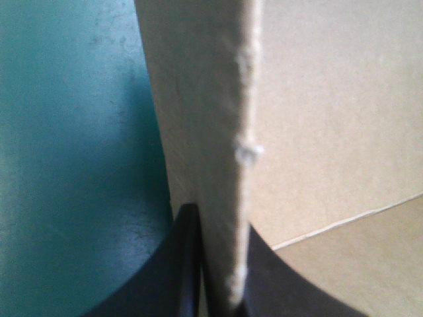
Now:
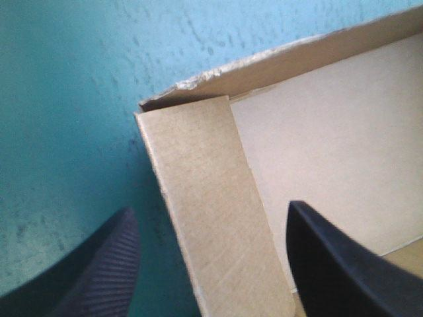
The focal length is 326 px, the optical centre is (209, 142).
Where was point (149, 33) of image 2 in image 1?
out of view
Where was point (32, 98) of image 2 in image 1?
out of view
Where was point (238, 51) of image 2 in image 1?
out of view
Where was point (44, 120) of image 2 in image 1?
out of view
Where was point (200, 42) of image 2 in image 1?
out of view
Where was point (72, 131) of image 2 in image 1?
out of view
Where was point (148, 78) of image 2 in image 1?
out of view
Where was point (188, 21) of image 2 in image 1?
out of view
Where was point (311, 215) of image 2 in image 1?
on the gripper
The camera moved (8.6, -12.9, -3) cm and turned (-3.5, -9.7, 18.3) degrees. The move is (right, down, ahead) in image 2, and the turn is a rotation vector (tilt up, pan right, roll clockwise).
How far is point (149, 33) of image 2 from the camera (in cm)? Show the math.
In image 1: out of view, so can't triangulate
Estimated depth ≈ 27.0 cm
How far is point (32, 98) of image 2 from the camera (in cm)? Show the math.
In image 1: out of view, so can't triangulate
Estimated depth ≈ 26.1 cm
